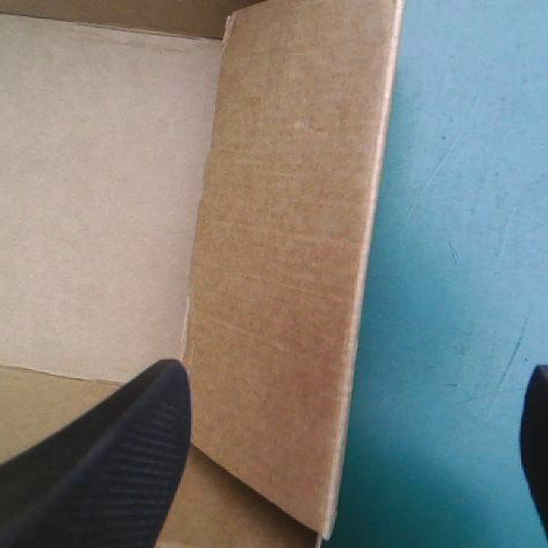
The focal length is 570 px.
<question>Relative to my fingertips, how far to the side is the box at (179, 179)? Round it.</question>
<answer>9 cm left</answer>
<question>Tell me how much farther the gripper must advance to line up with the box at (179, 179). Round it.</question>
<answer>About 18 cm</answer>
